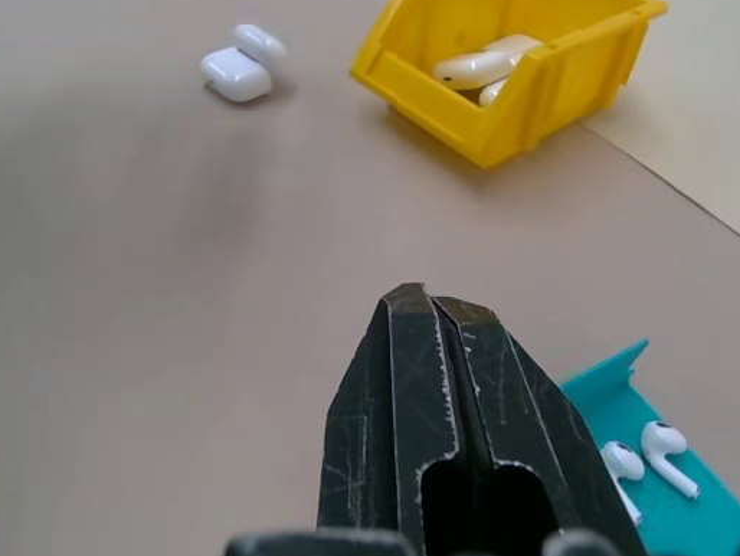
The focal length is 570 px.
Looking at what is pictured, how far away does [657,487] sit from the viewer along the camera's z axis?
21.1 centimetres

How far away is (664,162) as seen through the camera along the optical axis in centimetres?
35.2

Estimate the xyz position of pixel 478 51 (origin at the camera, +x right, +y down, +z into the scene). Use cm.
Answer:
(7.8, -16.3, 40.4)

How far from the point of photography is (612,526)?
0.06 m

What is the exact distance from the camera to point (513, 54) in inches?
14.97

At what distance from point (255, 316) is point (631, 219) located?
8.41 inches

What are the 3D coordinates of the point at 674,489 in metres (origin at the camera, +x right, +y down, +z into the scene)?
(0.116, 0.081, 0.212)

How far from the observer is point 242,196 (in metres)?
0.32

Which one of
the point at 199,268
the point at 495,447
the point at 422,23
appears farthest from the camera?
the point at 422,23

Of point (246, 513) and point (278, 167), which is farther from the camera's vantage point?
point (278, 167)

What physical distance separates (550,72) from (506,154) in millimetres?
50

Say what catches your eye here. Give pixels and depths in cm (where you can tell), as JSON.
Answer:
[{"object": "bin", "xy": [527, 41]}, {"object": "open white case", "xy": [241, 62], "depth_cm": 36.8}]

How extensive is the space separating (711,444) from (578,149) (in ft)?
0.66

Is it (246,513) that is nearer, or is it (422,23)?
(246,513)

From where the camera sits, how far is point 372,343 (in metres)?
0.07

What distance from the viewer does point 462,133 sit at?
31.3cm

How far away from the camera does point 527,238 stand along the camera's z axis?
0.30 meters

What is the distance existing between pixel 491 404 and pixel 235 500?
0.17 metres
